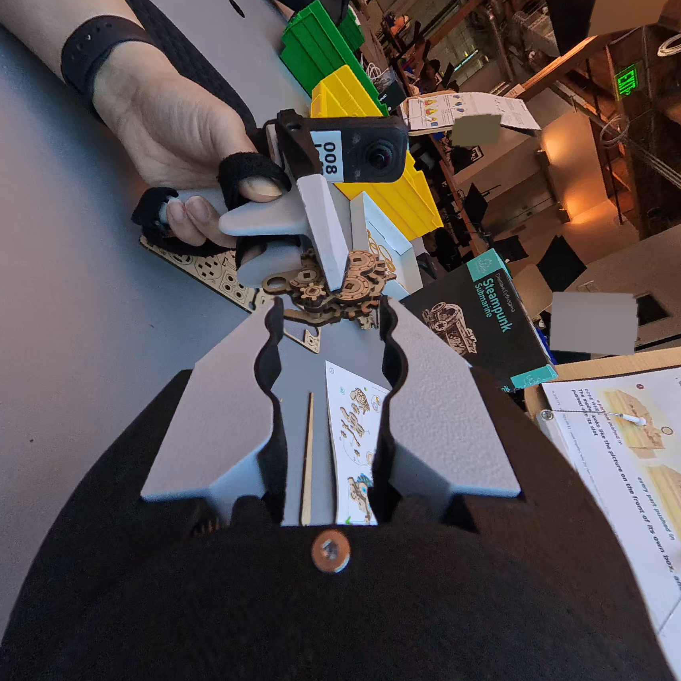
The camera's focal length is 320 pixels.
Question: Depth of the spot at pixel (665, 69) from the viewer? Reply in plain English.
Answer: The camera is 3.86 m from the spot at pixel (665, 69).

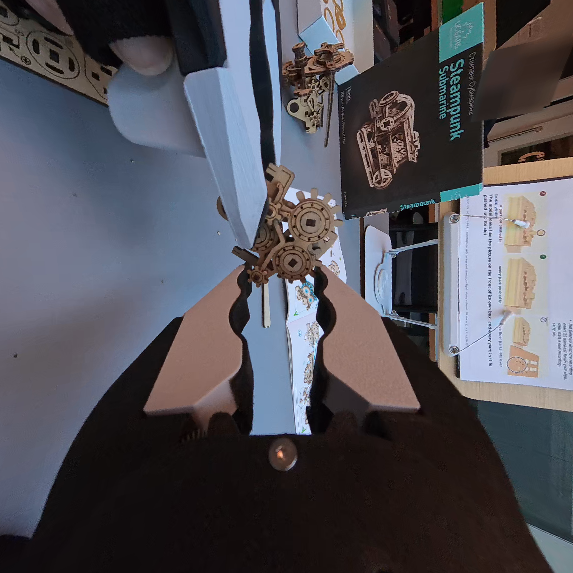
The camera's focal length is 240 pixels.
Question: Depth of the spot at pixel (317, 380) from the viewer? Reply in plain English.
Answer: The camera is 0.08 m from the spot at pixel (317, 380).

